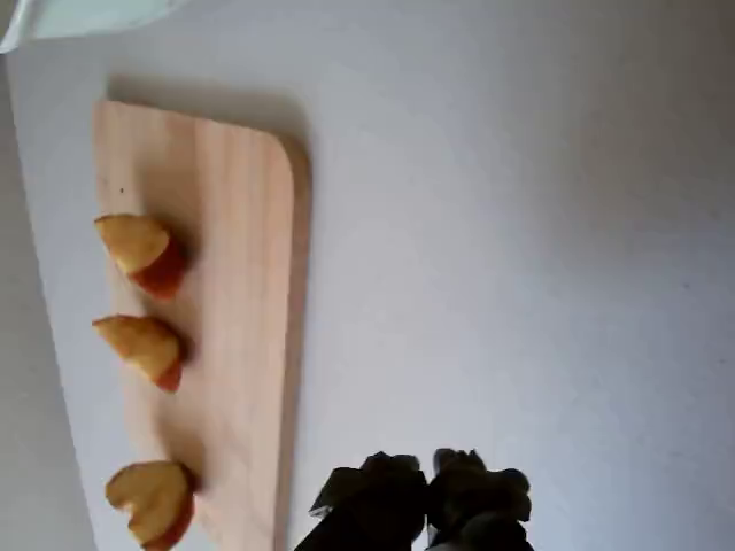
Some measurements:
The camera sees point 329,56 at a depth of 103 mm.
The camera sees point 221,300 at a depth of 149 mm.
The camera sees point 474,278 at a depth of 92 mm.
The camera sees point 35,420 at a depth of 390 mm.
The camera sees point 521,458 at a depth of 96 mm.
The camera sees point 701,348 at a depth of 69 mm.
